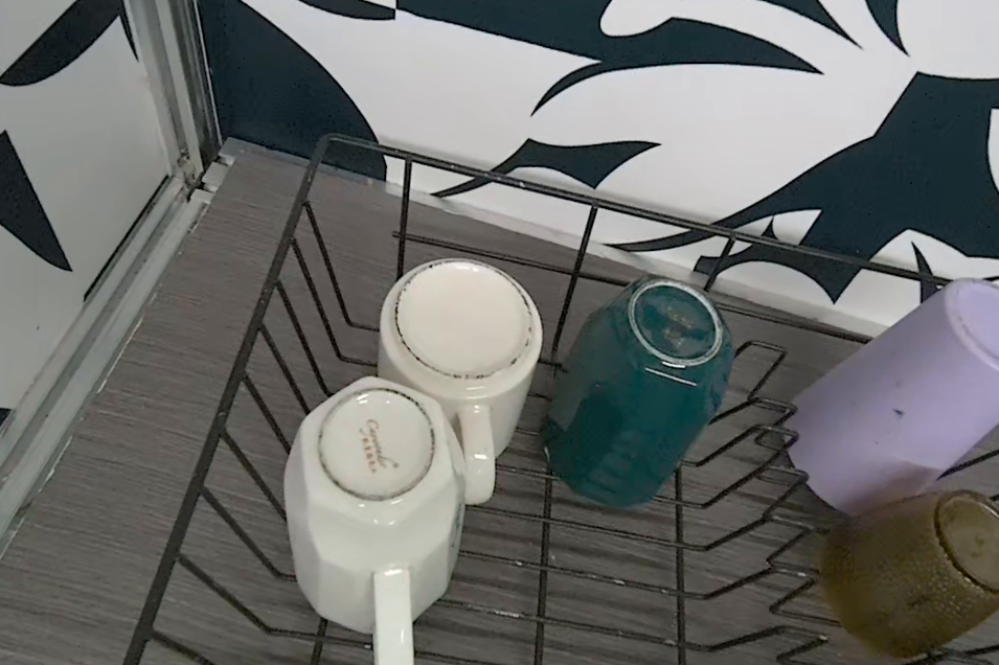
To slide the white mug @ column 462, row 324 away from the lilac tumbler, which way do I push it, right or left, from the camera's view? left
The white mug @ column 462, row 324 is not as close as the teal mug @ column 643, row 372 to which side edge of the photo, left or right? right
Were this image turned on its side counterclockwise, would the teal mug @ column 643, row 372 be shown above or below the lilac tumbler? below
